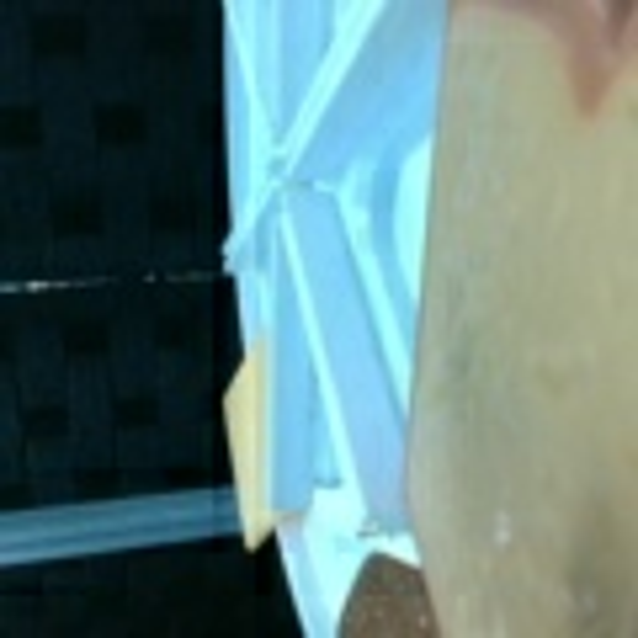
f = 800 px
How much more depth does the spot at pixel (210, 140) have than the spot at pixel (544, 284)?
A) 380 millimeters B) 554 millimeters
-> B
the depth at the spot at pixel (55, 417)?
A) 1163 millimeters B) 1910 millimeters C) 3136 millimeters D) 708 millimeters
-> D
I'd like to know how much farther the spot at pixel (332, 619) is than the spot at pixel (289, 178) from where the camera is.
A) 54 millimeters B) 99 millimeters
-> A
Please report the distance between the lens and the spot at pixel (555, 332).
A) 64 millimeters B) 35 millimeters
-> A
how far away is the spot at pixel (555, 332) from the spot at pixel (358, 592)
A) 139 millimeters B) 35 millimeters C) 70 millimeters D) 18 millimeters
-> A
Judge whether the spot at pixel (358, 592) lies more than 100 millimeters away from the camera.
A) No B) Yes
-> B
